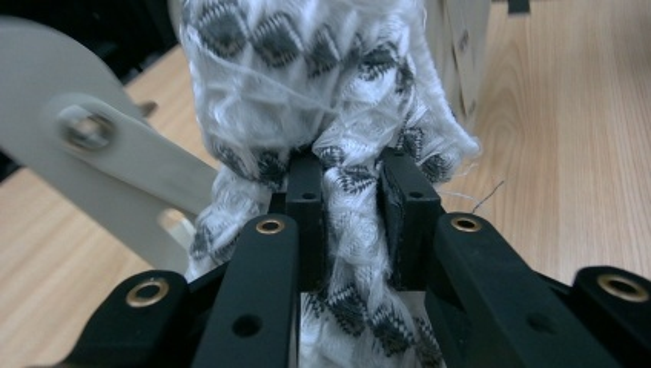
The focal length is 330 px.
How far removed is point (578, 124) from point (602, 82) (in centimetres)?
5.8

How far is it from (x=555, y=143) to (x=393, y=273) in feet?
0.679

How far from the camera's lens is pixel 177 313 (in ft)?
0.185

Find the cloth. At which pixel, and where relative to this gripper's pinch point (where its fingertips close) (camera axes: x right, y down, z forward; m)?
(323,78), offset (-0.010, -0.030, -0.023)

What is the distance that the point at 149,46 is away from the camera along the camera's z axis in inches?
66.97

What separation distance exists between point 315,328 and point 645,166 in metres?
0.233

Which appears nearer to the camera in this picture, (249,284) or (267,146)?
(249,284)

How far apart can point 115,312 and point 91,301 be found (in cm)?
22.0

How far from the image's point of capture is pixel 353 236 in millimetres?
87

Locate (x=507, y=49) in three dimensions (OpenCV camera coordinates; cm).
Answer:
(17.5, -13.0, 31.9)

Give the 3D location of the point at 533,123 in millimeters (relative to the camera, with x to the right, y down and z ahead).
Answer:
(155, -46, 246)

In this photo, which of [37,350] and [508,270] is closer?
[508,270]

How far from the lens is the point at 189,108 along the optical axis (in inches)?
15.12

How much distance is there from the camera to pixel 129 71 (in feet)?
5.427

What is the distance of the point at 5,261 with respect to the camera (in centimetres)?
27.3

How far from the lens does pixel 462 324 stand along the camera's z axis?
0.218ft

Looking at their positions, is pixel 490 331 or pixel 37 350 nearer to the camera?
pixel 490 331

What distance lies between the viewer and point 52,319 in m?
0.223
